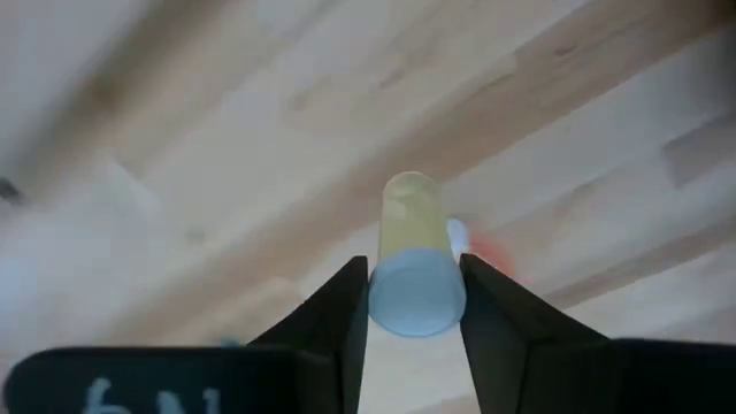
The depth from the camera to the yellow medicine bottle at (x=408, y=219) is 104 millimetres.
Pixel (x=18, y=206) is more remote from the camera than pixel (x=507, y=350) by 182 millimetres.
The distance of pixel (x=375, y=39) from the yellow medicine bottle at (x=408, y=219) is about 117 millimetres.
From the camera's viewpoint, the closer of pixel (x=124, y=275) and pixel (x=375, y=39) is pixel (x=375, y=39).
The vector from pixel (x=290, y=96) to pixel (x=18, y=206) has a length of 213 millimetres.
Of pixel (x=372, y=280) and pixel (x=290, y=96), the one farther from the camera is pixel (x=290, y=96).
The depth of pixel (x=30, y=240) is 269 millimetres.
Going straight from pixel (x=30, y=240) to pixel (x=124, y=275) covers 68 millimetres.
